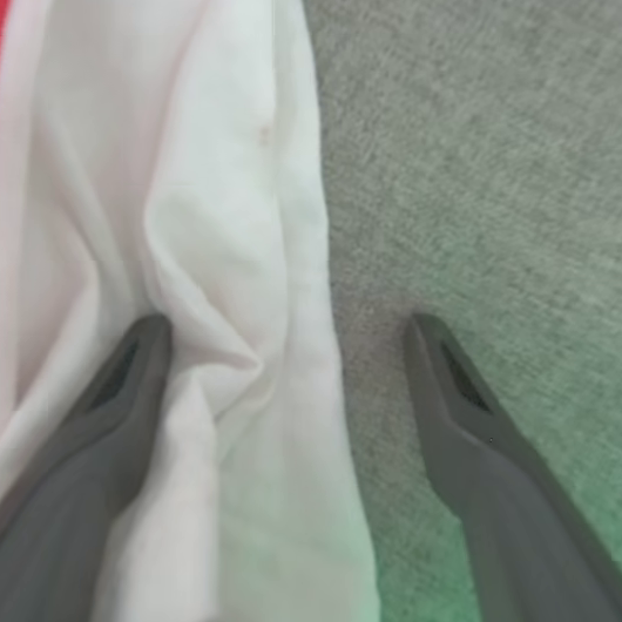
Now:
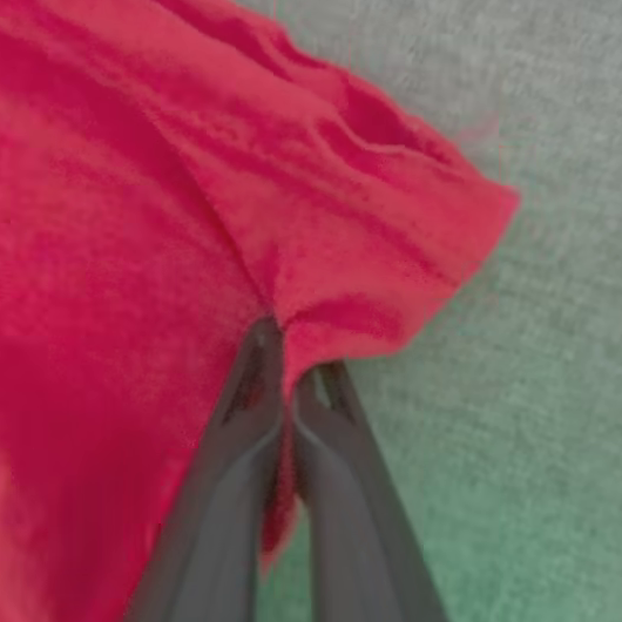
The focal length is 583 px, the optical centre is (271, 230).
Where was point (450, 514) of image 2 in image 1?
out of view
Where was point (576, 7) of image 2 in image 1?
out of view
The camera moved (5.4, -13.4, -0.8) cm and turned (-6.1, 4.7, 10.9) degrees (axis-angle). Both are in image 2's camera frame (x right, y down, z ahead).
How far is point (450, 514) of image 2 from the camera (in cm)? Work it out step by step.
Same point in image 1: out of view, so can't triangulate
Depth by eye ≈ 10.8 cm
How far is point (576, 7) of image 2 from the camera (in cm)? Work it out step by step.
Same point in image 1: out of view, so can't triangulate
Depth by eye ≈ 11.5 cm
